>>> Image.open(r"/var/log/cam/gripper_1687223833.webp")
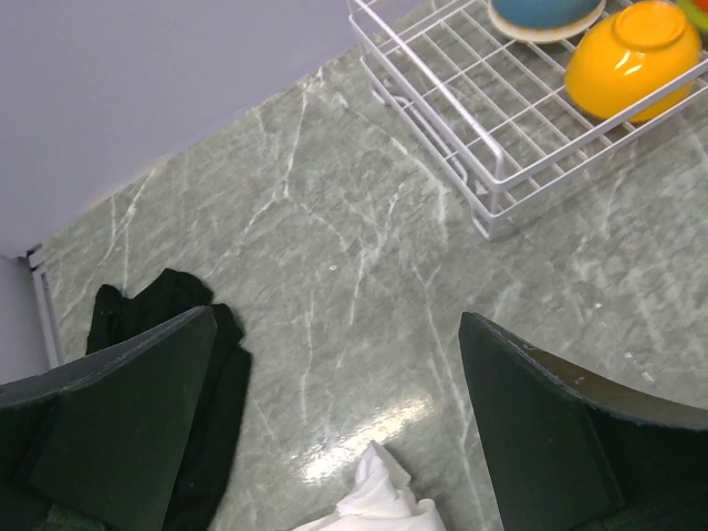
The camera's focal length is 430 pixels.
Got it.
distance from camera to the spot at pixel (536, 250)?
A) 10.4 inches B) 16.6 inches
B) 16.6 inches
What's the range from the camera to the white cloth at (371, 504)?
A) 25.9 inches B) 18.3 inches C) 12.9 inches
C) 12.9 inches
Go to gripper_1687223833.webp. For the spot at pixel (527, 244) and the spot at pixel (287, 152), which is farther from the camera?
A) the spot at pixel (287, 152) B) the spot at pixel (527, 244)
A) the spot at pixel (287, 152)
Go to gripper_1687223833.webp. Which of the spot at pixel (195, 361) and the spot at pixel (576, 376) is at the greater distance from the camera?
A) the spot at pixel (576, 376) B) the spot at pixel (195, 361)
B) the spot at pixel (195, 361)
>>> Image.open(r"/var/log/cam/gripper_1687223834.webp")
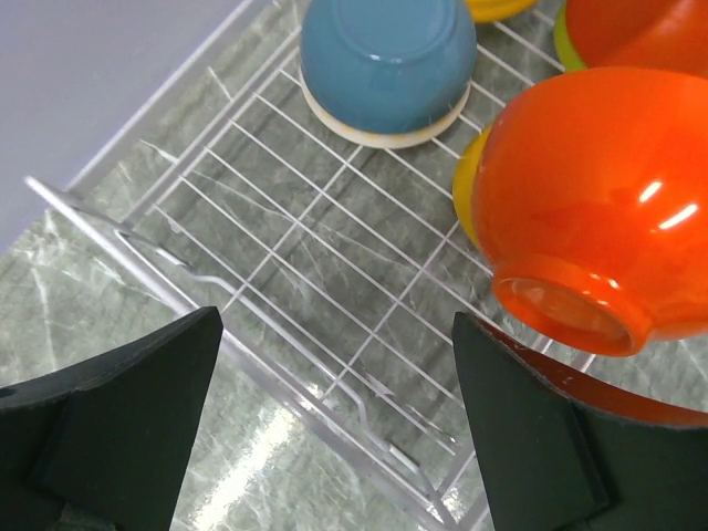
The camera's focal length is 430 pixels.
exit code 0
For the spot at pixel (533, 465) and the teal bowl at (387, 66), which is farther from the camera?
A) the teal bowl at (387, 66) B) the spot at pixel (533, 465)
A) the teal bowl at (387, 66)
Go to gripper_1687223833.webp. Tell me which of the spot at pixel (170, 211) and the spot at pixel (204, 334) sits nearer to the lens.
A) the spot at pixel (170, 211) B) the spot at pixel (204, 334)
B) the spot at pixel (204, 334)
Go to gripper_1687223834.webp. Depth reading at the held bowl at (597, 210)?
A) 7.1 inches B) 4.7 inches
B) 4.7 inches
